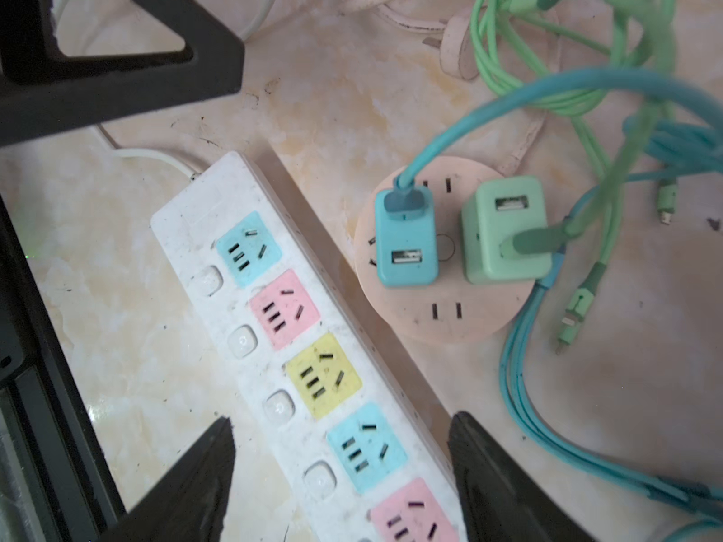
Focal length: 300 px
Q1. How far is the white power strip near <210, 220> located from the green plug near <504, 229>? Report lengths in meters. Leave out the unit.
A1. 0.167

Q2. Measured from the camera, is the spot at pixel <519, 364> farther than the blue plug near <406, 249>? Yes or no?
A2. yes

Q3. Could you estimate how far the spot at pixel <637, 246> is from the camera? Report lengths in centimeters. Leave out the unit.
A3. 19.1

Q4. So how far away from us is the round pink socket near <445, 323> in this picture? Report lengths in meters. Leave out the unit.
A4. 0.171

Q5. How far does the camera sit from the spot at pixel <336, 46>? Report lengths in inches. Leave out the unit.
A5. 8.7

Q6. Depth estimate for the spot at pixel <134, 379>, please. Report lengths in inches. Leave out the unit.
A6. 8.6

